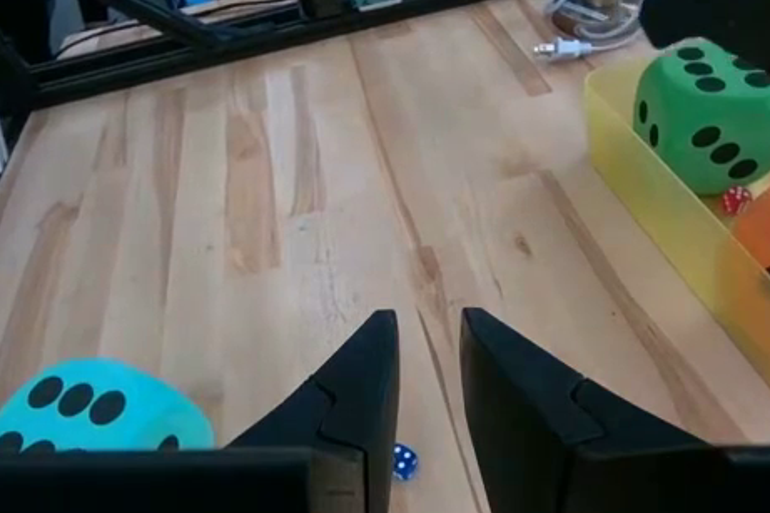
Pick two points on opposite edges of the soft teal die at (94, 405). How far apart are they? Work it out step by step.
True size ≈ 8.7 cm
Edges: (3, 406), (192, 404)
Size in pixels = √((192 - 3)² + (406 - 404)²) = 189 px
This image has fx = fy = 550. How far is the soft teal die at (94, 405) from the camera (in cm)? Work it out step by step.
Distance from the camera = focal length · true size / size in pixels = 550 · 8.7 / 189 = 25.3 cm
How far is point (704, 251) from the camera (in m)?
0.309
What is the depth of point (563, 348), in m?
0.326
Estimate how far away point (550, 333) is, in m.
0.334
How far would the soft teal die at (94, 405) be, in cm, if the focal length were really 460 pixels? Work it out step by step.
Distance from the camera = focal length · true size / size in pixels = 460 · 8.7 / 189 = 21.2 cm
